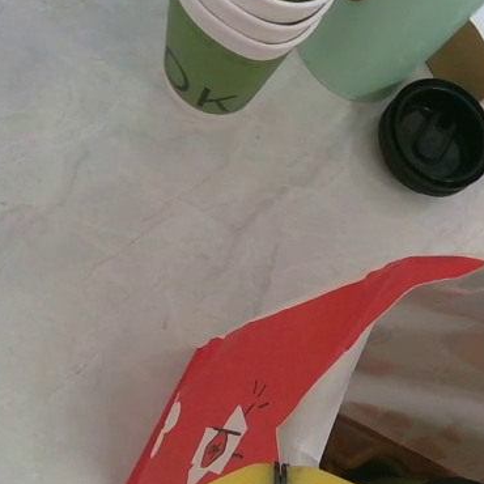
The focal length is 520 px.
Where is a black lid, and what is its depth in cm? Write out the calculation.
Location: (436, 130)
Edges: (395, 98), (477, 179)
Size in pixels = √((477 - 395)² + (179 - 98)²) = 115 px
Physical size ≈ 8.8 cm
Depth = focal length · physical size / size in pixels = 520 · 8.8 / 115 = 39.8 cm
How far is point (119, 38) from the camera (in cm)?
34.8
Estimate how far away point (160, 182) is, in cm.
34.3
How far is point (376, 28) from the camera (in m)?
0.338
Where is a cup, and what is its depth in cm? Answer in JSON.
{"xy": [217, 67], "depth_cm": 29.2}
